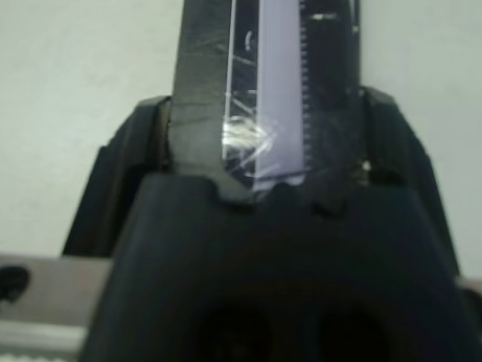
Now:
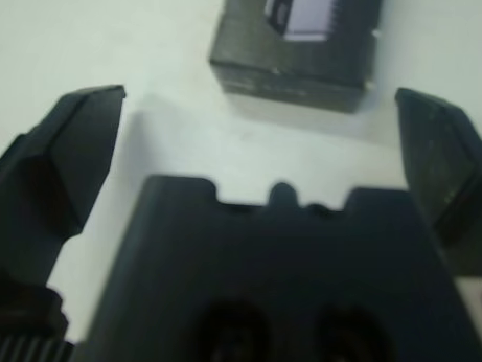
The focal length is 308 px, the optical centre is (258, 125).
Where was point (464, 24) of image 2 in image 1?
[425, 60]
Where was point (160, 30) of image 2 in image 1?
[141, 67]
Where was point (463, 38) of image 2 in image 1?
[424, 74]
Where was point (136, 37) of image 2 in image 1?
[115, 74]
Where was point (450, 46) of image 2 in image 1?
[414, 82]
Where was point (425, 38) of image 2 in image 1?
[393, 74]
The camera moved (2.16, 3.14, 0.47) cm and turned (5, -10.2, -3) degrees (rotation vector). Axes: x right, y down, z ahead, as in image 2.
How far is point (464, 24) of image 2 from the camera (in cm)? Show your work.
Same point in image 1: (425, 60)
Lens distortion: small
Corrected for the turn = (425, 60) rotated by (-5, 10.2, 3) degrees = (504, 93)
Disparity in y = 93 - 24 = 69 px
Pixels from centre = 93 - 125 = -32 px
Depth = (focal length * move down - pixels from centre * move ahead) / disparity = (308 * 3.14 - (-32) * 0.47) / 69 = (967.12 - (-15.04)) / 69 = 982.16 / 69 = 14.2 cm
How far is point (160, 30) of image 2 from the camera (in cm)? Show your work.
Same point in image 1: (141, 67)
Lens distortion: small
Corrected for the turn = (141, 67) rotated by (-5, 10.2, 3) degrees = (204, 92)
Disparity in y = 92 - 30 = 62 px
Pixels from centre = 92 - 125 = -33 px
Depth = (focal length * move down - pixels from centre * move ahead) / disparity = (308 * 3.14 - (-33) * 0.47) / 62 = (967.12 - (-15.51)) / 62 = 982.63 / 62 = 15.8 cm
